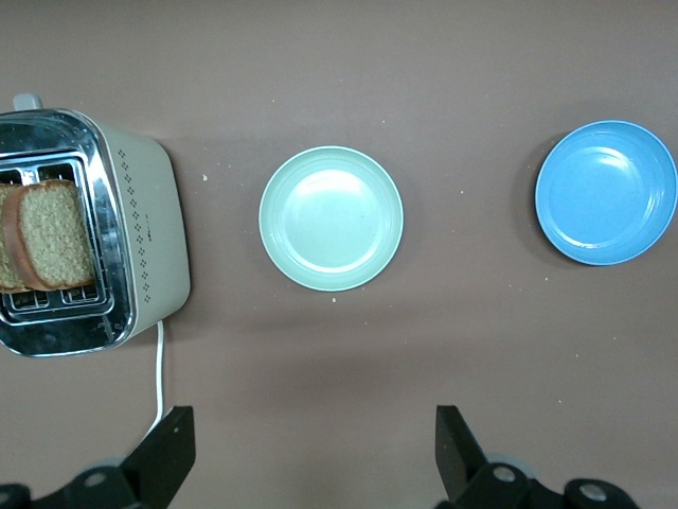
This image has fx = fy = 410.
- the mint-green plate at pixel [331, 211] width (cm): 20
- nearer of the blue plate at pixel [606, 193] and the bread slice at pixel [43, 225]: bread slice
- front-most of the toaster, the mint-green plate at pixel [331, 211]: toaster
